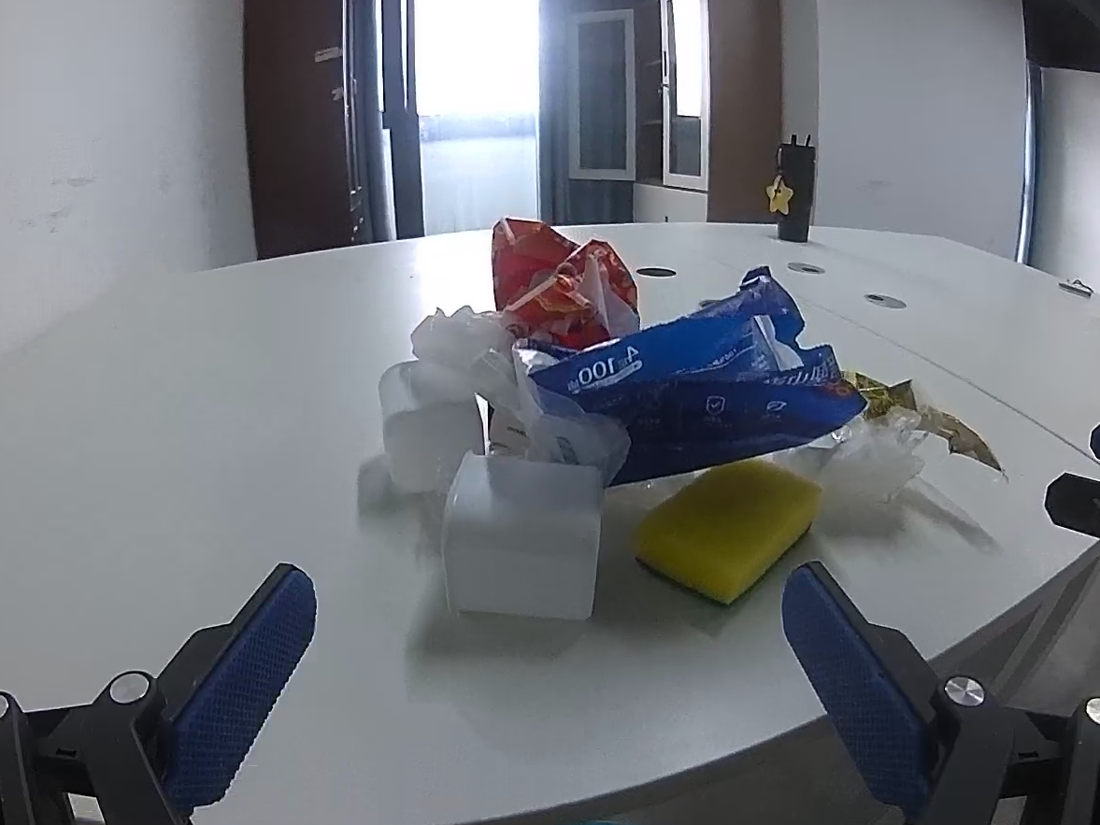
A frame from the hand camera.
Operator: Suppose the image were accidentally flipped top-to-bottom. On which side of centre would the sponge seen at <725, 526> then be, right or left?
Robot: Right.
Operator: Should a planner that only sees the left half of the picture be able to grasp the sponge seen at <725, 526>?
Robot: No.
